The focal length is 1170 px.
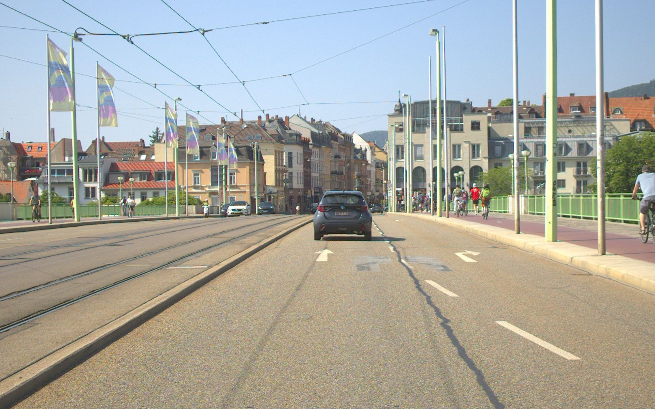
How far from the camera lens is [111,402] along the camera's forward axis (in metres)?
8.33

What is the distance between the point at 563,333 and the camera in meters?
12.4

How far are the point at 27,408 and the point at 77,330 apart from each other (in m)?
3.86

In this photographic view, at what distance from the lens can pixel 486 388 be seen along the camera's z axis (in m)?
8.90

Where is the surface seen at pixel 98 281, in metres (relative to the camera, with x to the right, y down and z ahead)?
(-3.59, 1.26, 18.46)

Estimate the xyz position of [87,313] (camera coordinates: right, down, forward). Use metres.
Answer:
(-2.76, 1.30, 13.57)

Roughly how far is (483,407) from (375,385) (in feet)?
3.79

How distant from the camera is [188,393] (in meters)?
8.67

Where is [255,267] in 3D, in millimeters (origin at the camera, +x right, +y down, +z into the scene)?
(-1323, 1263, 22210)

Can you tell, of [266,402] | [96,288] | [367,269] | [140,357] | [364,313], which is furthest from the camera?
[367,269]

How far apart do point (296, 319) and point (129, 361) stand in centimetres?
358

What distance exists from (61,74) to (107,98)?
11.9 metres

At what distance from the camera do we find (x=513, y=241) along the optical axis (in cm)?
3280

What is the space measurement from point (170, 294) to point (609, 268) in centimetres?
825

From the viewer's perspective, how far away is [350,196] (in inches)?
1344

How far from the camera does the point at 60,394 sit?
8.53 m

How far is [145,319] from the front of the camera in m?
12.7

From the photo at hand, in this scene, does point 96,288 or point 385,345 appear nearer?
point 385,345

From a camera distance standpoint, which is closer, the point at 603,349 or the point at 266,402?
the point at 266,402

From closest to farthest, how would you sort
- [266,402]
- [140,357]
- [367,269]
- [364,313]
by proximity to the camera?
[266,402] → [140,357] → [364,313] → [367,269]

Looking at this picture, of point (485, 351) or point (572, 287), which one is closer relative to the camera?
point (485, 351)

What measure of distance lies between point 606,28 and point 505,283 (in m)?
6.38

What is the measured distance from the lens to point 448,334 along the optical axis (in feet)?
40.4
